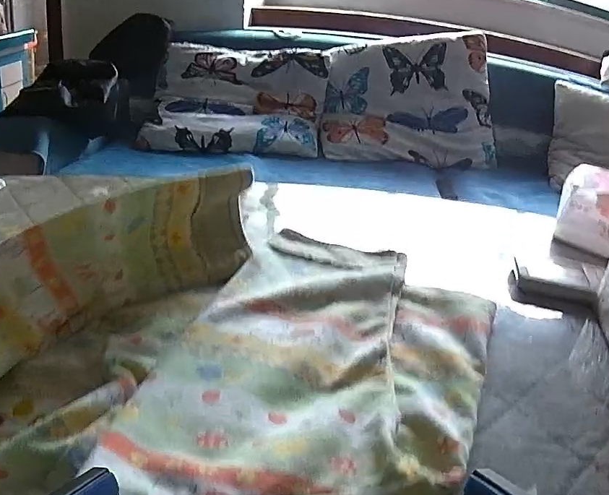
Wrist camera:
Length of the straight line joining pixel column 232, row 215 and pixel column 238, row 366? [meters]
about 0.143 meters
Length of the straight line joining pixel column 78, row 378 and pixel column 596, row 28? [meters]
about 2.870 meters
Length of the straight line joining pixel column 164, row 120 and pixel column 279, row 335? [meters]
about 1.588 meters
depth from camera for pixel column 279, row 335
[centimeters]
about 28.6 centimeters
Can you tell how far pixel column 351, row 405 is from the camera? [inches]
about 9.5 inches
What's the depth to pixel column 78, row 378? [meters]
about 0.253 meters
